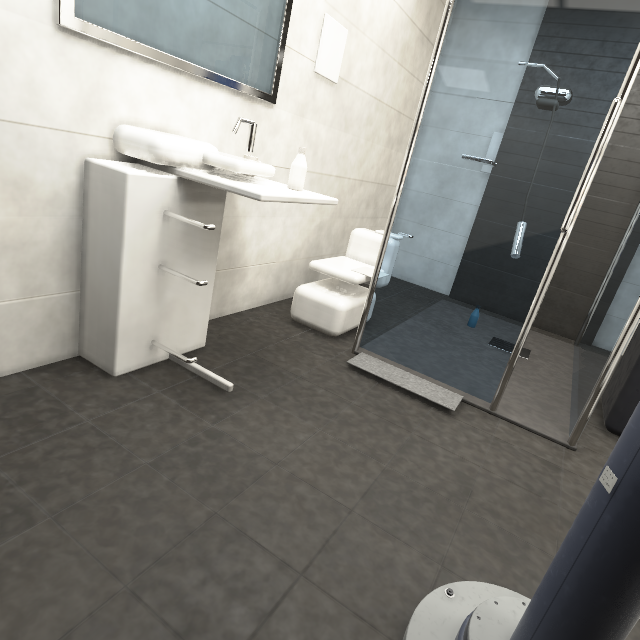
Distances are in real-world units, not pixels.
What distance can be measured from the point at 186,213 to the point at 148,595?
134.1 cm

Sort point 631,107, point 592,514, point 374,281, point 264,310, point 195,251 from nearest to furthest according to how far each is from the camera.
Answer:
1. point 592,514
2. point 195,251
3. point 374,281
4. point 264,310
5. point 631,107

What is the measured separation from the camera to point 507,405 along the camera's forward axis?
231.1 cm

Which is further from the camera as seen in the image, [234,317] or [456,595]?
[234,317]

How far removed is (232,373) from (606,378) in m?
1.67

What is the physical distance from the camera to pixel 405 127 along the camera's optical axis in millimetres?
3932

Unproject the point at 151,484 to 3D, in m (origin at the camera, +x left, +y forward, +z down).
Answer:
(0.505, 1.319, 0.493)

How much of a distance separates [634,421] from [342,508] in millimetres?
915

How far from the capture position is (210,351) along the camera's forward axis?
2.19 meters

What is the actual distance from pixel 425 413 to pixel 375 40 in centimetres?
252.3

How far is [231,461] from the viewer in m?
1.49

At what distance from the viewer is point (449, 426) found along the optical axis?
2.03m

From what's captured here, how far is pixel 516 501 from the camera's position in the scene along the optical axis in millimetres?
1625

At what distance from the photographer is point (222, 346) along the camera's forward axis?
2276 millimetres

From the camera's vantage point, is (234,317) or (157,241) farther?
(234,317)

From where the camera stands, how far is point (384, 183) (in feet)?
13.06

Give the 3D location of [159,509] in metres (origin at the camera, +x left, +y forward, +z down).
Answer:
(0.453, 1.241, 0.535)

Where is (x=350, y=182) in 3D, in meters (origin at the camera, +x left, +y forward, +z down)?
(-0.237, 3.423, -1.071)

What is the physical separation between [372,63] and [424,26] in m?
0.88

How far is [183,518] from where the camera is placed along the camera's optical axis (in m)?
1.23

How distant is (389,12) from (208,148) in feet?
6.86

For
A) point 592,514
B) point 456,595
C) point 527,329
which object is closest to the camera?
point 592,514
